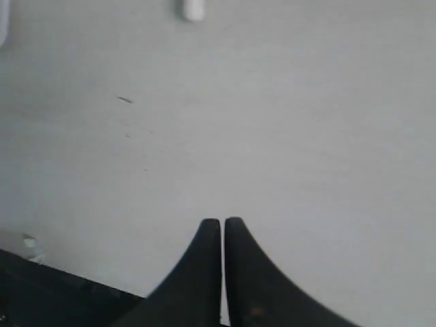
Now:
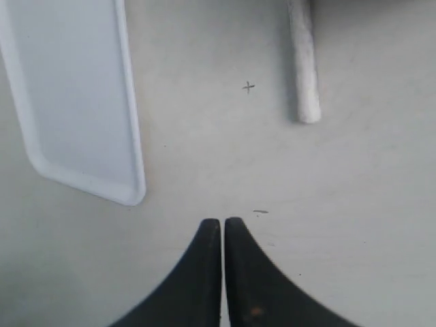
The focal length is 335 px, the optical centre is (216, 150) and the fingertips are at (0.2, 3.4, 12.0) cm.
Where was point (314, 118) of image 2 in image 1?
[196, 16]
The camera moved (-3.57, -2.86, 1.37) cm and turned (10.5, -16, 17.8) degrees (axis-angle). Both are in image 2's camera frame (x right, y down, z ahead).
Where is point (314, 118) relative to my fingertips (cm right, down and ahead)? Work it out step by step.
Match in image 1: (196, 16)
Lens distortion: small
Without the rotation = (196, 16) rotated by (-10.5, 16, -17.8) degrees = (259, 79)
Disparity in x = 259 - 314 = -55 px
Pixels from centre = 259 - 216 = 43 px
Depth = (focal length · move right - pixels from centre · move ahead) / disparity = (335 · (-3.57) - 43 · 1.37) / (-55) = (-1195.95 - 58.91) / (-55) = -1254.86 / (-55) = 22.8 cm
Right of the camera = (x - centre x) · depth / focal length = (314 - 216) · 22.8 / 335 = 6.7 cm
Down from the camera = (y - centre y) · depth / focal length = (118 - 150) · 22.8 / 335 = -2.2 cm
Offset = (right, down, depth) - fingertips = (6.7, -2.2, 22.8) - (0.2, 3.4, 12.0) = (6.5, -5.6, 10.8) cm
Between the fingers? no
